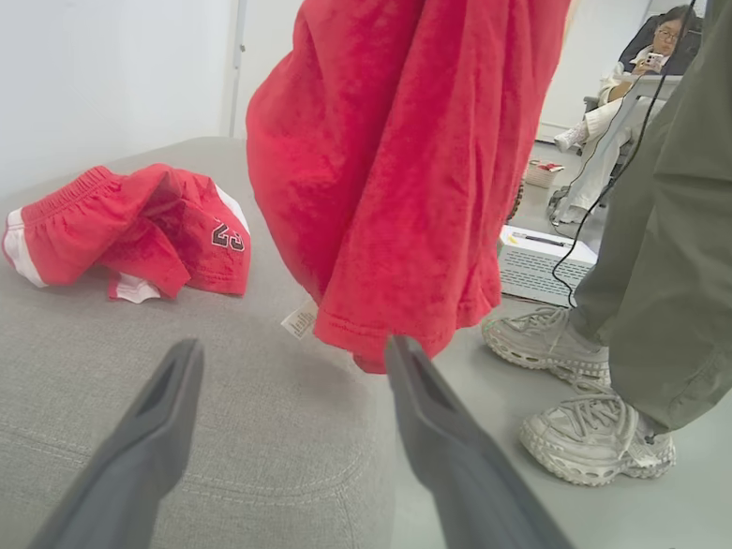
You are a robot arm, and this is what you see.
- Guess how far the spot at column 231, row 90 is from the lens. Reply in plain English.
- The distance from the camera to the spot at column 231, row 90 comes out to 148.7 cm.
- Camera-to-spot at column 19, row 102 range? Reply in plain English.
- From the look of it, the spot at column 19, row 102 is 70.2 cm from the camera.
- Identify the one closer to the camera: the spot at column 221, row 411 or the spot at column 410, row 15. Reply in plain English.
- Between the spot at column 221, row 411 and the spot at column 410, row 15, the one more in the foreground is the spot at column 410, row 15.
